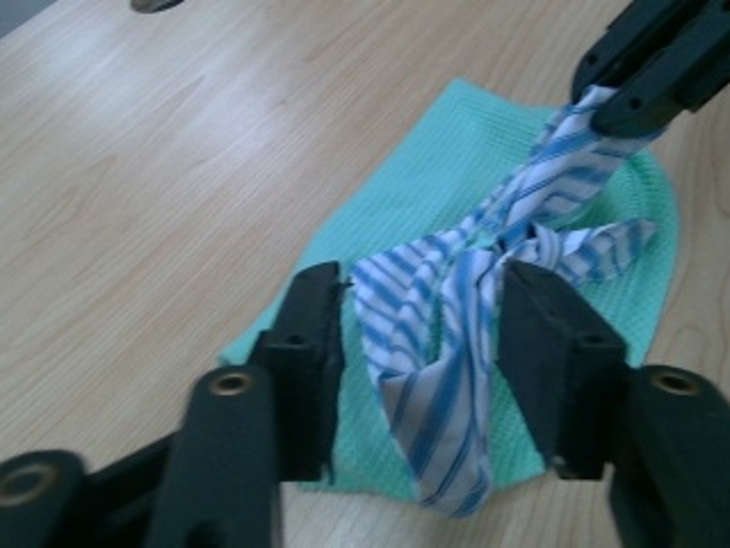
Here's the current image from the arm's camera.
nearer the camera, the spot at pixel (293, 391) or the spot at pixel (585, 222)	The spot at pixel (293, 391).
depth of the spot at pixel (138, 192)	9.7 inches.
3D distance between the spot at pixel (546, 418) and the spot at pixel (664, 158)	6.9 inches.
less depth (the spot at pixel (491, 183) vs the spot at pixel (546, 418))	The spot at pixel (546, 418).
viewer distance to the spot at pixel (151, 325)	8.0 inches.
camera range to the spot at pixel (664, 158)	8.1 inches.
